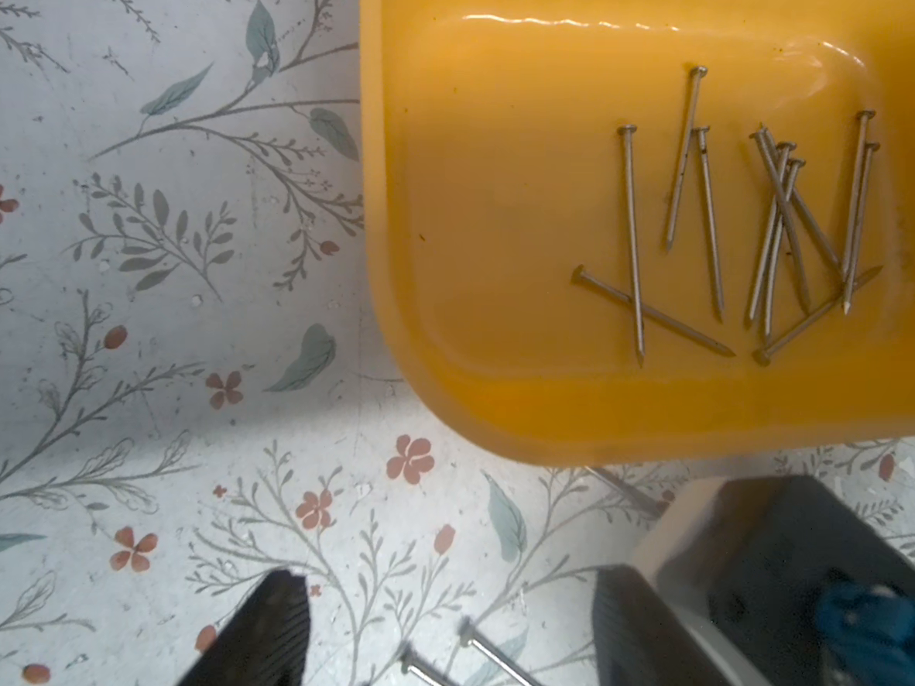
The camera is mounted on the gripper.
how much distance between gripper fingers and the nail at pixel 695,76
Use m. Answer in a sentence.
The nail at pixel 695,76 sits 0.209 metres from the gripper's fingertips.
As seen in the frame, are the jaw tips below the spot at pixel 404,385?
Yes.
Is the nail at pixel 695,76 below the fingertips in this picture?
No.
